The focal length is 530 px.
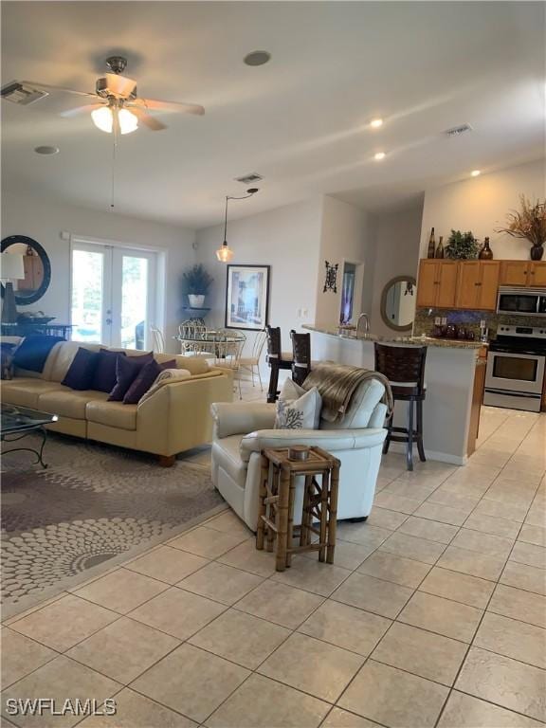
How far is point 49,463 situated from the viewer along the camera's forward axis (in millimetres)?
4152

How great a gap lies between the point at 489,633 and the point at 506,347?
587cm

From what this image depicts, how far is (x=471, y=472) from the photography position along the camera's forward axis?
4.49 meters

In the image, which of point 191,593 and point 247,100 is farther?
point 247,100

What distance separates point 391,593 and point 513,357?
5701 millimetres

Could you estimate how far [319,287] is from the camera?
809cm

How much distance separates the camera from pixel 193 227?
9016 mm

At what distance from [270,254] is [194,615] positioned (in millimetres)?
6812

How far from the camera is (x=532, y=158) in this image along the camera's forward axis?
7.42 metres

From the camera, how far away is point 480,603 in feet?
8.23

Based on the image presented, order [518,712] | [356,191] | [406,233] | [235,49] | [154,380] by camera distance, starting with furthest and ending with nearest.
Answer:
[406,233] > [356,191] > [154,380] > [235,49] > [518,712]

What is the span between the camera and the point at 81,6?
3.07 meters

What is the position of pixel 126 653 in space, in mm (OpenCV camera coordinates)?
(-558, 1104, 2020)

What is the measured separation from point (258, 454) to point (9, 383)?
10.6 ft

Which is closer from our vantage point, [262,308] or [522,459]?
[522,459]

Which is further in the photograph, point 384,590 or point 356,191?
point 356,191

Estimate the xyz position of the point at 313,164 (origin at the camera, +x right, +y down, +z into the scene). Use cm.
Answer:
(49, -244, 648)

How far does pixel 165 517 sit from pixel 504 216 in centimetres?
677

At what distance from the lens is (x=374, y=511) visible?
11.7 ft

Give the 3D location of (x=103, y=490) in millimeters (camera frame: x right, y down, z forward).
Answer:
(-1164, 870, 3645)

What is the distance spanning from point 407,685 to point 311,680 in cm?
35

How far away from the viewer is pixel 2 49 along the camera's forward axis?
3.42 metres

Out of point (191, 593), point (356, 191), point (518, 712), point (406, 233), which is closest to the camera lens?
point (518, 712)
